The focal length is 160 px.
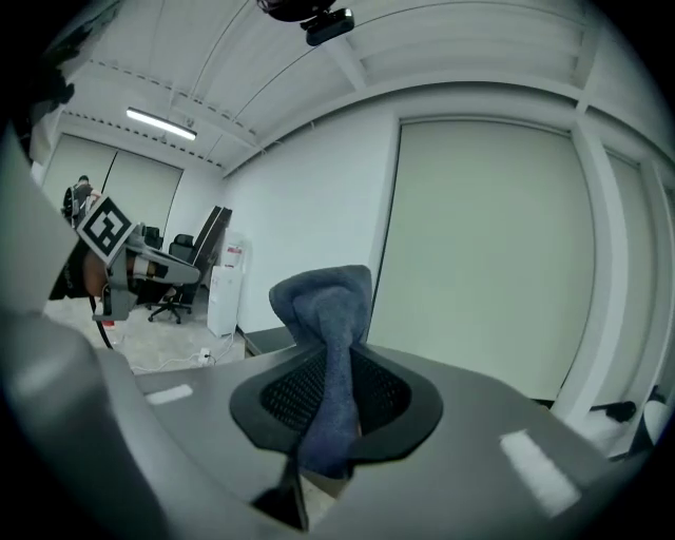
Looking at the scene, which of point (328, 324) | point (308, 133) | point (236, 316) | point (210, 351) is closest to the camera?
point (328, 324)

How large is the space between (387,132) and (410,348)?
60.63 inches

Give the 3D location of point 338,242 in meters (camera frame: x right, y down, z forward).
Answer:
(-0.019, -0.164, 1.095)

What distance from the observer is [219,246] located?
8.240ft

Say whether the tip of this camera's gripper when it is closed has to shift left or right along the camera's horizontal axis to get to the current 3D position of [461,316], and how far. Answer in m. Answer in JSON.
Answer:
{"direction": "right", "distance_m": 0.695}

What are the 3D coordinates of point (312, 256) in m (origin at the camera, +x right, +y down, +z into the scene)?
(-0.216, -0.068, 1.205)

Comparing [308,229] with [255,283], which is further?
[255,283]

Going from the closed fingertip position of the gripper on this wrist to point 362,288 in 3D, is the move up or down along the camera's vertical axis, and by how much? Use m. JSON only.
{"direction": "up", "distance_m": 0.036}

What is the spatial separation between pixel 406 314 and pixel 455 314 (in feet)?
0.95

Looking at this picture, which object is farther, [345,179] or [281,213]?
[281,213]

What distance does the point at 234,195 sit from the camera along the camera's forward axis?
2416 mm

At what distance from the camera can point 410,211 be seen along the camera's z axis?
983 mm

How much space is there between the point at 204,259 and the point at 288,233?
1903mm

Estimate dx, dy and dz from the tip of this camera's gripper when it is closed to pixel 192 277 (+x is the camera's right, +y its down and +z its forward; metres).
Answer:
(-0.235, -0.033, 0.097)

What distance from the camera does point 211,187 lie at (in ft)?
9.16

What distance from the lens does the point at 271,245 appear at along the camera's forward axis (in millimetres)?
1522

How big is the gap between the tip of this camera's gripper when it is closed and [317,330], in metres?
0.01

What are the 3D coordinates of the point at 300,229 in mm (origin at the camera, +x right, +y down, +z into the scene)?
(-349, -311, 1320)

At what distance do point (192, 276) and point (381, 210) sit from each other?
3.257ft

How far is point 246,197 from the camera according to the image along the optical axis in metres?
2.08

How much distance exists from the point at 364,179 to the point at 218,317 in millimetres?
2059

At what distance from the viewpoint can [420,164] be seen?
0.96 meters

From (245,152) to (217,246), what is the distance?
179.2cm

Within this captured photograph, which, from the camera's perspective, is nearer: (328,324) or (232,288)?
(328,324)

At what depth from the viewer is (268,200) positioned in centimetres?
168.6

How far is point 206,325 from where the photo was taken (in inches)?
65.25

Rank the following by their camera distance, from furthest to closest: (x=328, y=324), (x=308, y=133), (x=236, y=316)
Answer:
(x=236, y=316) > (x=308, y=133) > (x=328, y=324)
